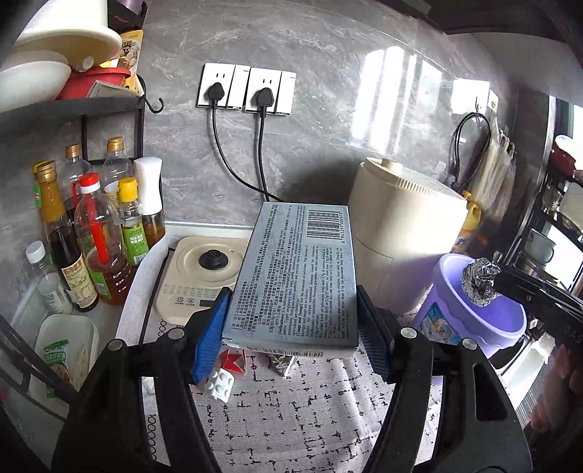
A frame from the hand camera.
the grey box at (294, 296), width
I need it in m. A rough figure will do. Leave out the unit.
0.06
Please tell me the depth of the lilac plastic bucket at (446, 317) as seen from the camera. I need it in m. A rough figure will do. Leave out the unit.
0.23
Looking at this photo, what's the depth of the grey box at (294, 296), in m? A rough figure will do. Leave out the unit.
0.11
